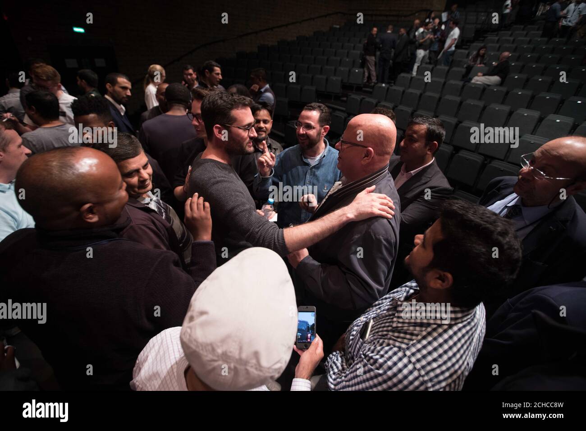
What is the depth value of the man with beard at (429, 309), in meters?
Maybe 0.823 metres.
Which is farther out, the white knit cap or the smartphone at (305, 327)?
The smartphone is further away.
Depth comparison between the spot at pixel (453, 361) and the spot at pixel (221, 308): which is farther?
It would be the spot at pixel (453, 361).
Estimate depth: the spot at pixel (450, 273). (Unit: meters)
0.796 metres or so.
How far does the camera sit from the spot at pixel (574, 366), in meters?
Roughly 0.707 metres.
